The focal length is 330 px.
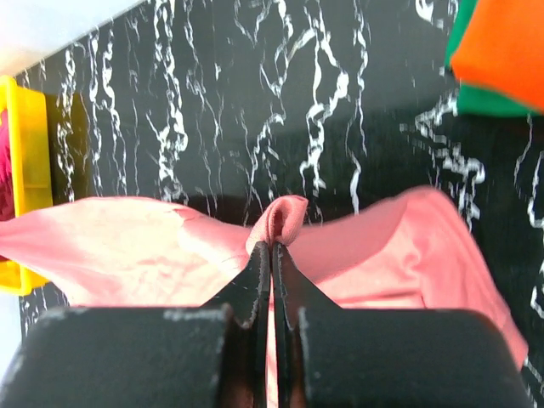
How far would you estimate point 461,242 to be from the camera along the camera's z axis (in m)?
0.260

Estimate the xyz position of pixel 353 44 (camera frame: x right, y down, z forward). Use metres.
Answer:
(0.072, -0.151, 0.306)

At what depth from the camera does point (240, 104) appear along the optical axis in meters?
0.375

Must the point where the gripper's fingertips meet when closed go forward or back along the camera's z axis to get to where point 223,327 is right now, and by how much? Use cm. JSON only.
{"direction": "back", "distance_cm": 11.3}

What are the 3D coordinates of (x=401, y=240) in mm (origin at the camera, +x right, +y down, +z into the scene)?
(106, 28, 280)

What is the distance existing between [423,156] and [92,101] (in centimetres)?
50.5

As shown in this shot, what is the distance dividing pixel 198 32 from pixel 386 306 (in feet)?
1.227

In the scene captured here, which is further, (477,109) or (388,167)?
(388,167)

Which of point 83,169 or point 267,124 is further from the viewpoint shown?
point 83,169

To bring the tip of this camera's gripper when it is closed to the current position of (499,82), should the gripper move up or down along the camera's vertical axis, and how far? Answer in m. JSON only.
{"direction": "up", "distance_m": 0.096}

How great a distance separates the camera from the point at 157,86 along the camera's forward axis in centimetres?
44.7

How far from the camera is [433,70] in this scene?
0.272 metres

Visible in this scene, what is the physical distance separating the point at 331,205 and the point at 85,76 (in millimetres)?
472

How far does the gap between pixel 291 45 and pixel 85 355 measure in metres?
0.359

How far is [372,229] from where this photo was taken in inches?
11.39

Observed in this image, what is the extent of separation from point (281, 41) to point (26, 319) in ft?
2.471

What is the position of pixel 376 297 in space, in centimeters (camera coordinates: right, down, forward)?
(8.8, 7.9, 29.0)

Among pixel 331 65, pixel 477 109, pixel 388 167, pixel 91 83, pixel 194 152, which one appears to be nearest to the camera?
pixel 477 109

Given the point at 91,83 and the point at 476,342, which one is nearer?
the point at 476,342

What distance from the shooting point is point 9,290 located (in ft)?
1.908

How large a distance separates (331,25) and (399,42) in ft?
0.230

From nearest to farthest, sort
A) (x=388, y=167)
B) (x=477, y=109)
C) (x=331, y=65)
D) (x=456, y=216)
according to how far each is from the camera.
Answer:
(x=477, y=109)
(x=456, y=216)
(x=388, y=167)
(x=331, y=65)

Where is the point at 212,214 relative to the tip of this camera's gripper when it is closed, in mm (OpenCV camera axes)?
(-75, -11, 256)

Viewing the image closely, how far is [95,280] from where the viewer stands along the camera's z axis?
1.375ft

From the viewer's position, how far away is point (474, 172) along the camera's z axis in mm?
260

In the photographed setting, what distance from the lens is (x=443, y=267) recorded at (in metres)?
0.265

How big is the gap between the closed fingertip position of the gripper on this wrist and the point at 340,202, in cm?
18.3
